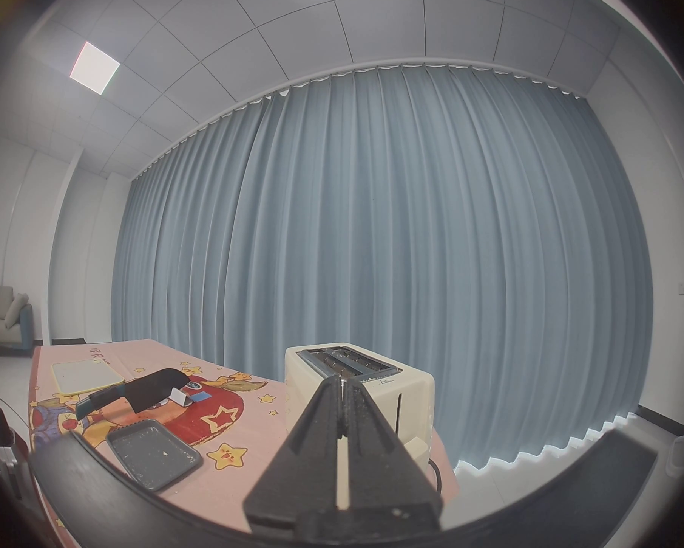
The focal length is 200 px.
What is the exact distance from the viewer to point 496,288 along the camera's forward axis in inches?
31.02

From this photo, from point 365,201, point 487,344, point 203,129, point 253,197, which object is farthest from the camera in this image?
point 203,129

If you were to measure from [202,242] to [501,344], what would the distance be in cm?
203.3

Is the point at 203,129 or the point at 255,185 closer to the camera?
the point at 255,185

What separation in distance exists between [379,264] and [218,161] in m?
1.674

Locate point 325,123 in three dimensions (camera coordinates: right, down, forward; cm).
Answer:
(-11.2, -102.5, 113.9)

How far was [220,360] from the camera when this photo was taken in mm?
1120

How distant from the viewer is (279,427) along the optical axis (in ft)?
0.967

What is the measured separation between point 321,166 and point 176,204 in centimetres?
159.7

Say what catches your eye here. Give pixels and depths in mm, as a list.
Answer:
- toaster [406,388]: 169 mm

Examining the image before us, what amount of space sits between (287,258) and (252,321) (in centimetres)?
43.5

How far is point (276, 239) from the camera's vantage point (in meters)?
1.192

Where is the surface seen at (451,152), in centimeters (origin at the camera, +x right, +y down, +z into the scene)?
(61.4, -68.9, 90.9)

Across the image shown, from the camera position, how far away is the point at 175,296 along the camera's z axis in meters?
1.386

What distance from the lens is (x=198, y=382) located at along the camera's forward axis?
1.347 feet

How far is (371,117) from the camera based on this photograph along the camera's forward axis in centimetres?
109.7

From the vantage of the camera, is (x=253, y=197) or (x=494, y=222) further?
(x=253, y=197)

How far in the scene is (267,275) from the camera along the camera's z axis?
3.796 feet
